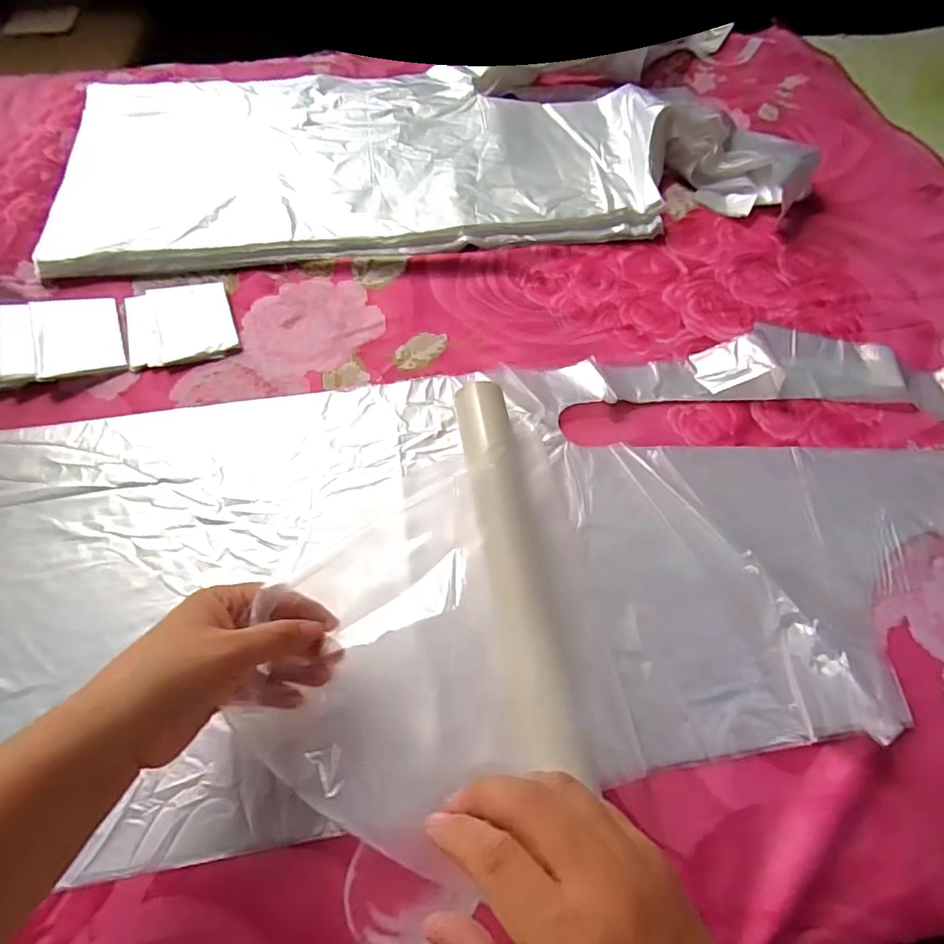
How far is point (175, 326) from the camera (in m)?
0.480
